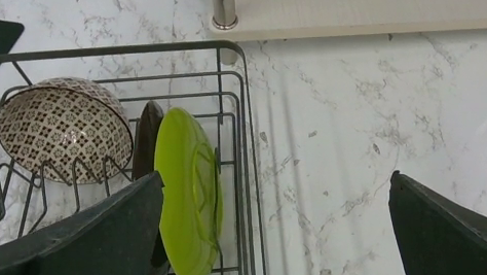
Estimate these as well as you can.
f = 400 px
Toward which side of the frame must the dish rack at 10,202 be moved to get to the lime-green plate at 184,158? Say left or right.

right

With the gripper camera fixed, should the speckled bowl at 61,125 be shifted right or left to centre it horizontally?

right

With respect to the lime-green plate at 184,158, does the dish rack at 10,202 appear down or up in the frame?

down

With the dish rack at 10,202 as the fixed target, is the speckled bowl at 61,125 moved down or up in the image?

down

